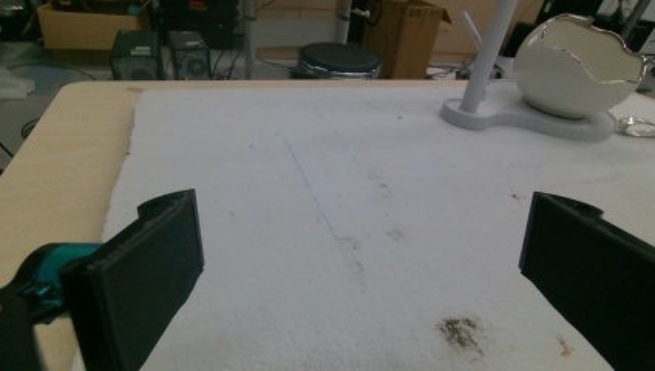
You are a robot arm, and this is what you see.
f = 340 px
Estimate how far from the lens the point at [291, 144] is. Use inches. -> 12.2
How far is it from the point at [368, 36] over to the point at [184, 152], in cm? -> 250.8
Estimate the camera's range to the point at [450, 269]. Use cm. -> 21.1
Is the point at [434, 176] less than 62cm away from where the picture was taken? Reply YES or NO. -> YES.
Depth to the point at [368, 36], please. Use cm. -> 250.1
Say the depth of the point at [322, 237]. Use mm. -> 220
